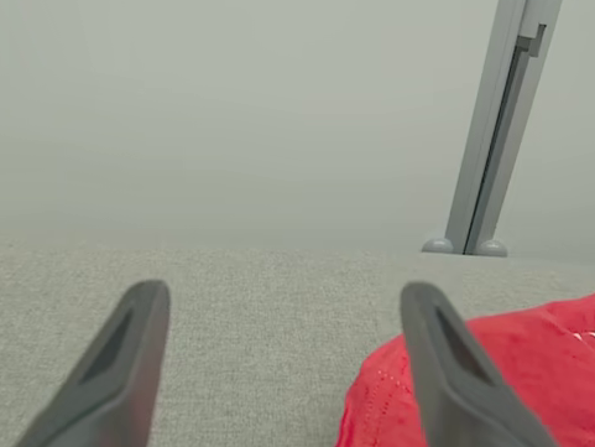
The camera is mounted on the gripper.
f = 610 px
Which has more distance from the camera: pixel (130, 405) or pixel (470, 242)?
pixel (470, 242)

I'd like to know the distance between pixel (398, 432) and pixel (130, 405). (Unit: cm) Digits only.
15.3

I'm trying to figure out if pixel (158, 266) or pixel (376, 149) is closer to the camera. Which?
pixel (158, 266)

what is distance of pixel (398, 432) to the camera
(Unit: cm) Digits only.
20.9

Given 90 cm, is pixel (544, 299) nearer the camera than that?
Yep.

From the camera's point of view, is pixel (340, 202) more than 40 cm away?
Yep.

